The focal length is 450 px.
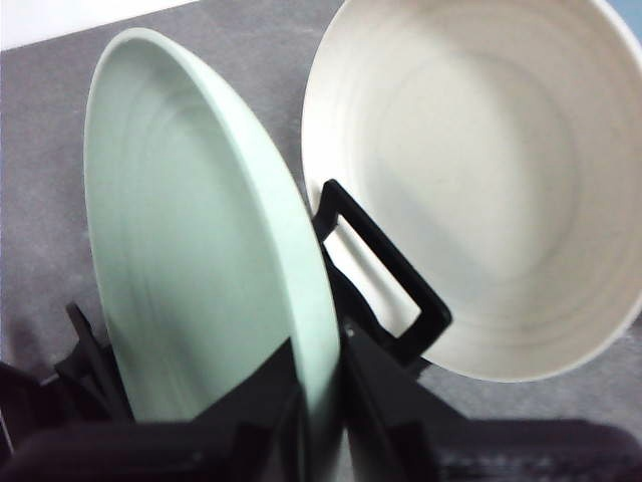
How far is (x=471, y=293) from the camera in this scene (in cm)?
24.3

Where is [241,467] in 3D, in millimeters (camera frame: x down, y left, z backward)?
(31, 12, -64)

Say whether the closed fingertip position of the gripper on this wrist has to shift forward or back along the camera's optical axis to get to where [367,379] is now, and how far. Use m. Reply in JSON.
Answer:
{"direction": "back", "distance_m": 0.029}

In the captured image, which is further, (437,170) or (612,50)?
(437,170)

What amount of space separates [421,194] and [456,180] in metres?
0.03

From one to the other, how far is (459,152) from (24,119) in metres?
0.36

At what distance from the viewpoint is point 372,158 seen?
278 millimetres

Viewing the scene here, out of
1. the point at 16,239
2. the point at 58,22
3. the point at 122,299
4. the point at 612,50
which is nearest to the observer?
the point at 612,50

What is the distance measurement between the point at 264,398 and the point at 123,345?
182 millimetres

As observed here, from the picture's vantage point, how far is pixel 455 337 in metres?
0.25

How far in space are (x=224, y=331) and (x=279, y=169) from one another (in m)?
0.10

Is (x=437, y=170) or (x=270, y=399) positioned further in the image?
(x=437, y=170)

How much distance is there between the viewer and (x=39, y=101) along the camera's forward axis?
0.39 metres

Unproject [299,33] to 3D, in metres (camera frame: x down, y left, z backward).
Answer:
(-0.220, 0.031, -0.484)

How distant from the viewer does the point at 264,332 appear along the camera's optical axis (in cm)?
15.9

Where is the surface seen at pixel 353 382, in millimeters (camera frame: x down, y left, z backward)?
(31, -6, -102)

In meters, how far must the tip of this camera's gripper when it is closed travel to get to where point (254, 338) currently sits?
0.05

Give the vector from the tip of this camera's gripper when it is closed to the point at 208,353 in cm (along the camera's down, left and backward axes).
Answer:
(1.8, 5.2, -7.0)

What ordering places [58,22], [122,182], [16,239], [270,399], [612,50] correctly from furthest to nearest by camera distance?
[58,22] > [16,239] > [122,182] > [612,50] > [270,399]

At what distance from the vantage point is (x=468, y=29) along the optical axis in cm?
19.5

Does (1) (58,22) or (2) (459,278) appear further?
(1) (58,22)

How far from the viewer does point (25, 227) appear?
12.83 inches

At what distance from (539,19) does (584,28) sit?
1.8cm

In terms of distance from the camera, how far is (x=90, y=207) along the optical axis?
0.23 meters

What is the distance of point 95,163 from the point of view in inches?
8.50

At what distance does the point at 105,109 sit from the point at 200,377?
121 millimetres

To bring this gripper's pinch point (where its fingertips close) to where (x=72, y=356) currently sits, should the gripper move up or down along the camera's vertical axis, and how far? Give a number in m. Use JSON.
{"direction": "down", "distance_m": 0.034}
